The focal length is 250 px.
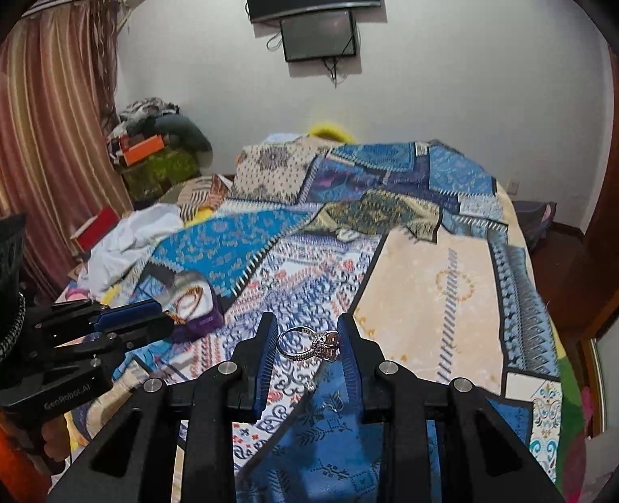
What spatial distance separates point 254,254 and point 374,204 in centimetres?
25.3

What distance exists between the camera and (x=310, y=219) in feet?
1.560

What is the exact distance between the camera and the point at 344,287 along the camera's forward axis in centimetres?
25.6

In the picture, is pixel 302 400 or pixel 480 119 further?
pixel 480 119

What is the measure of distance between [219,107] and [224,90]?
0.134 metres

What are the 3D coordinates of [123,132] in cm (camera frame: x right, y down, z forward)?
(-133.5, -87.8, 127.4)

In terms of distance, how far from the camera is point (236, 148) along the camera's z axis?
5.235 ft

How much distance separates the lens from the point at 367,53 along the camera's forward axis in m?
1.001

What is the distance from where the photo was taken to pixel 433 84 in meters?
1.007

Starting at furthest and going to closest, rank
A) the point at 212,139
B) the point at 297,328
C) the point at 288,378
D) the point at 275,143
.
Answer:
the point at 212,139, the point at 275,143, the point at 297,328, the point at 288,378

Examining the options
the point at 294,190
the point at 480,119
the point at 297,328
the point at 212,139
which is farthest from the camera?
the point at 212,139

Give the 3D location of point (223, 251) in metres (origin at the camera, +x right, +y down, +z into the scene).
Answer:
(-0.140, -0.001, 0.390)

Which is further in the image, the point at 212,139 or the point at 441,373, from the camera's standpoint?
the point at 212,139

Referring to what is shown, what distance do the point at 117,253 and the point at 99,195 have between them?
3.754 ft

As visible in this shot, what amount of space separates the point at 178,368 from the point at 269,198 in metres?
0.496

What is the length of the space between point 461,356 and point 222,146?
5.993ft

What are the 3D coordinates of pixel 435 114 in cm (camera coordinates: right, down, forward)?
(70.7, -77.2, 111.6)

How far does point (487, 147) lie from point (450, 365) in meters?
1.508

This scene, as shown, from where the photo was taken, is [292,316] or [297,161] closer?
[292,316]

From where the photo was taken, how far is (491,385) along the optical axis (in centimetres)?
14.8

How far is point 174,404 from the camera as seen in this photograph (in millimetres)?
59

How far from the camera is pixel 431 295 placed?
0.254m

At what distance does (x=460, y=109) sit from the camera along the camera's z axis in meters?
1.039
